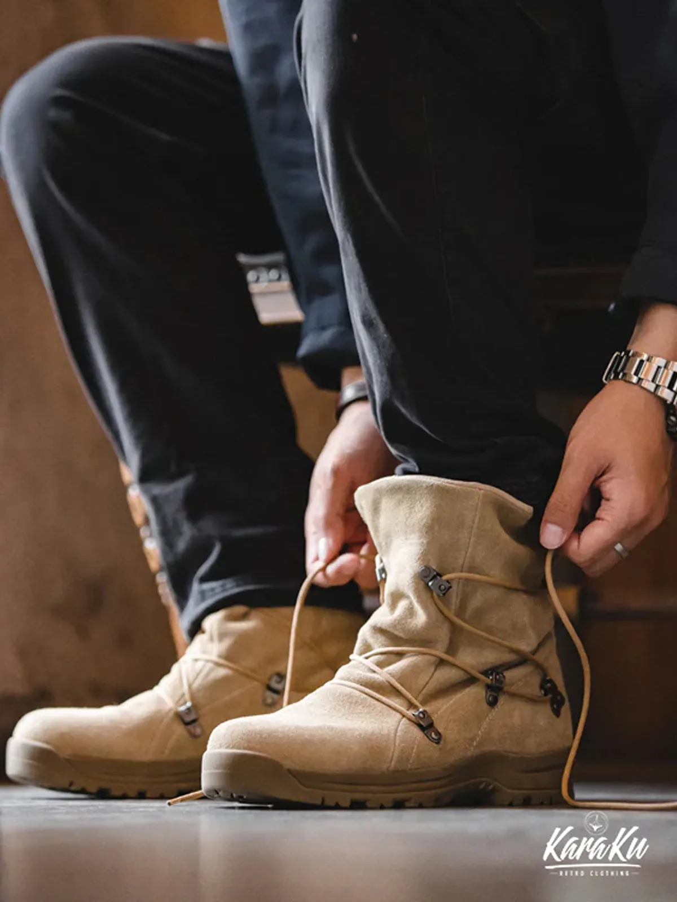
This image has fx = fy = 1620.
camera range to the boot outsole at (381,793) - 1.28 meters
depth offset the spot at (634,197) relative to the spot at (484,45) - 0.23 meters
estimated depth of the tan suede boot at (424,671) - 1.32 meters
